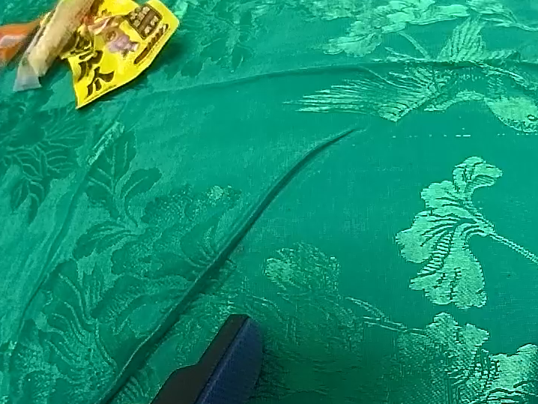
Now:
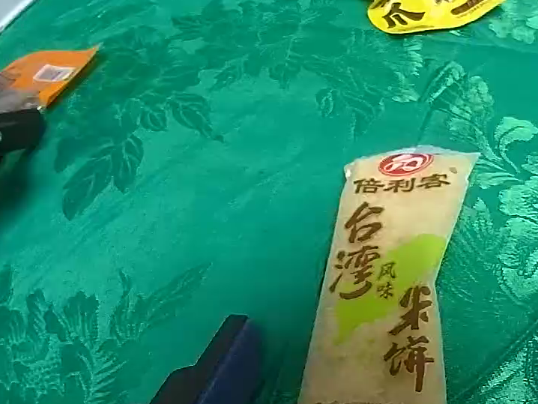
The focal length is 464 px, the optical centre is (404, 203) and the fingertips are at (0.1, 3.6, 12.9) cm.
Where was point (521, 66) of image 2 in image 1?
[178, 104]
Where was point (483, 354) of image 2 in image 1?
out of view
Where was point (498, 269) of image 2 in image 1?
[97, 331]
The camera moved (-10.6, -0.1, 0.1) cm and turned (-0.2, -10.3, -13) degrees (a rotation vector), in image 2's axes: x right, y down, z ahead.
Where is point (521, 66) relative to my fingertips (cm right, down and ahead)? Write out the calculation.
In image 1: (178, 104)
Lens distortion: too large to triangulate
Estimated depth: about 19.3 cm
Right of the camera: about 5.2 cm
Down from the camera: about -6.0 cm
From the fingertips = (right, down, depth) - fingertips = (5.2, -6.0, 19.3) - (0.1, 3.6, 12.9) = (5.1, -9.6, 6.4) cm
Between the fingers? no
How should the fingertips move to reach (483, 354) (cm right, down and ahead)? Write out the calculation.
In image 1: out of view, so can't triangulate
Estimated depth: about 11.6 cm
Right of the camera: about 2.1 cm
Down from the camera: about 4.0 cm
From the fingertips = (right, down, depth) - fingertips = (2.1, 4.0, 11.6) - (0.1, 3.6, 12.9) = (2.0, 0.4, -1.3) cm
Between the fingers? yes
